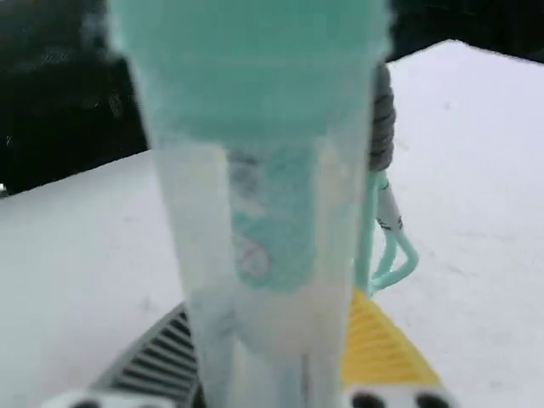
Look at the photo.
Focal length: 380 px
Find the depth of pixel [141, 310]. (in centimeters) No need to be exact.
I'd say 29 cm.

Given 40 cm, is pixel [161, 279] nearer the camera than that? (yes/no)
yes

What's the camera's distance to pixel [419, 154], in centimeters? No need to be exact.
It's about 40 cm away.

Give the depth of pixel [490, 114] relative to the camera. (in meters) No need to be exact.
The camera is 0.44 m from pixel [490, 114].

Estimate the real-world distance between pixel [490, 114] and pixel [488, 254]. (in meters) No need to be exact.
Best guess: 0.22 m.

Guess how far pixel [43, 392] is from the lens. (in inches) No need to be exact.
10 in or so.

